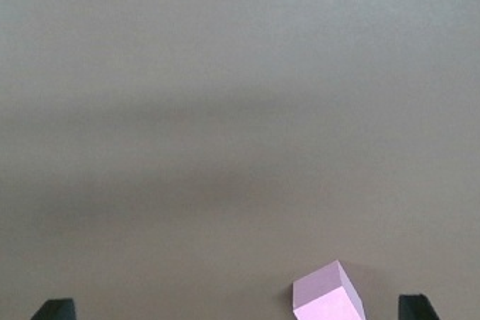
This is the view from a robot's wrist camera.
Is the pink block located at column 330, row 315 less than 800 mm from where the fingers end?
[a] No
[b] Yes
b
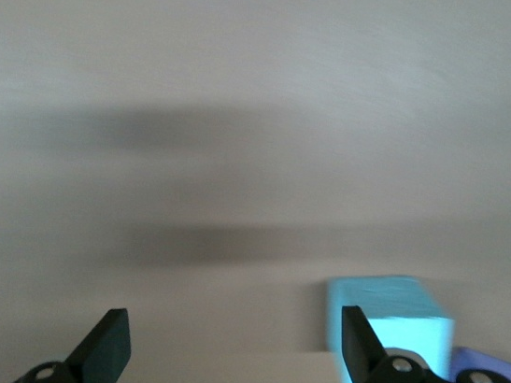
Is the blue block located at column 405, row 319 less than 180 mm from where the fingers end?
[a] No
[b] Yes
b
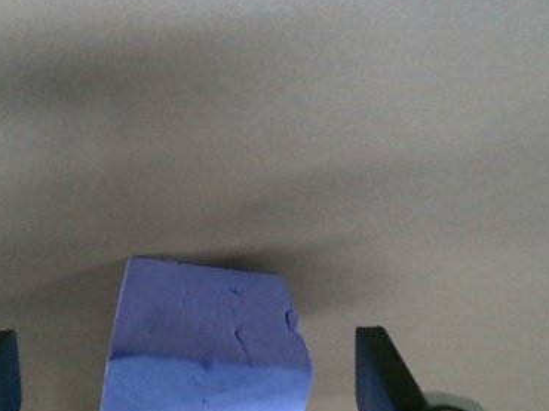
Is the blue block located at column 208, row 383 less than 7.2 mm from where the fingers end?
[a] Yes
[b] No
b
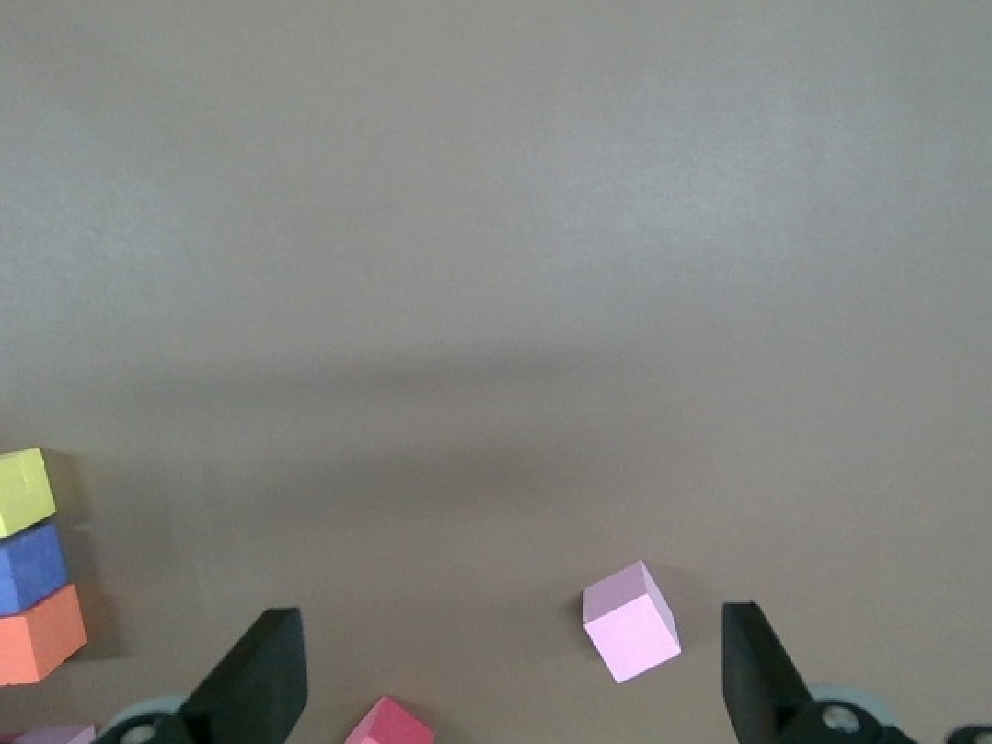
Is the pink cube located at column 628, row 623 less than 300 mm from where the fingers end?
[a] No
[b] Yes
a
